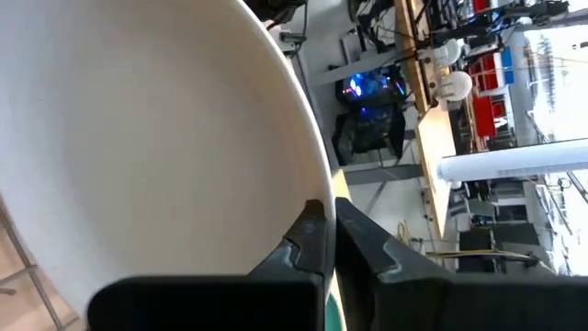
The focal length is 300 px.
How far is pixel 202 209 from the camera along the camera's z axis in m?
0.14

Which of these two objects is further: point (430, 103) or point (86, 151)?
point (430, 103)

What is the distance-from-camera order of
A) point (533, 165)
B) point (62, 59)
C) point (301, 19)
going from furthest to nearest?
1. point (301, 19)
2. point (533, 165)
3. point (62, 59)

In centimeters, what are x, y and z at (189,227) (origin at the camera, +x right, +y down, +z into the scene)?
(-4.9, 3.0, 14.4)

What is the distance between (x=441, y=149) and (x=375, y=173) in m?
0.53

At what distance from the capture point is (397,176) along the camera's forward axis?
7.143 ft

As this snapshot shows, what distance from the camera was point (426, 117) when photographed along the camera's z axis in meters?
1.98

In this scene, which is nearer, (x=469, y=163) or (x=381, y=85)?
(x=469, y=163)

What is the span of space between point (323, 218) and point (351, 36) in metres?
3.20

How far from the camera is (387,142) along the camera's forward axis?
2.40 meters

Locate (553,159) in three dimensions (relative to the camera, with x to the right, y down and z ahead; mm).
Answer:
(1433, -32, 1605)

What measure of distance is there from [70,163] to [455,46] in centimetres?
235.2

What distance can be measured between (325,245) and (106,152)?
0.13 metres

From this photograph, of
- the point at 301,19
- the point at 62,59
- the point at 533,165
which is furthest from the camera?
the point at 301,19

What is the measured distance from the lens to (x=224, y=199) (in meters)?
0.14

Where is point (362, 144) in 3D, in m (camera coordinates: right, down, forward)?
(0.618, -0.178, 2.573)

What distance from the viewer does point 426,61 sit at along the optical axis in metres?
1.95

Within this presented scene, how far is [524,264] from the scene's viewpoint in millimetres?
3270

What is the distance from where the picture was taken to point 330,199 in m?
0.10

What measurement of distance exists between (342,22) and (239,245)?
10.621 ft

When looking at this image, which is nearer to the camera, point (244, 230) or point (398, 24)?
point (244, 230)

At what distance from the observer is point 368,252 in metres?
0.07

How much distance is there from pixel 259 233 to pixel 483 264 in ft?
13.58
